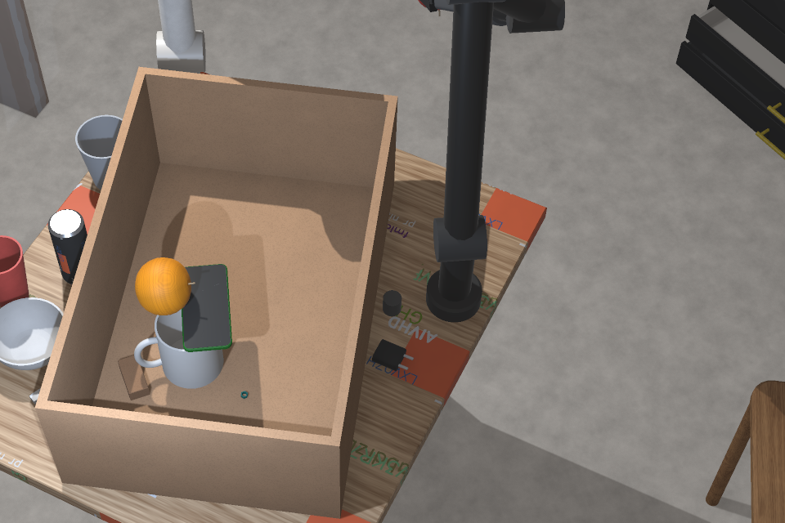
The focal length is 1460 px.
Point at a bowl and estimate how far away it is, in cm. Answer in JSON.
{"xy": [28, 333], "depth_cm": 221.8}
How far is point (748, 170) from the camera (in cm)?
356.9
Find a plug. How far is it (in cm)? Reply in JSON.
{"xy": [390, 355], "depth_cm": 219.4}
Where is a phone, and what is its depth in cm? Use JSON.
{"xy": [207, 310], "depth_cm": 211.4}
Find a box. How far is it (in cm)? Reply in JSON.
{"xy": [133, 377], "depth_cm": 215.5}
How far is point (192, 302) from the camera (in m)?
2.120
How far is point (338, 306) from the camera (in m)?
2.261
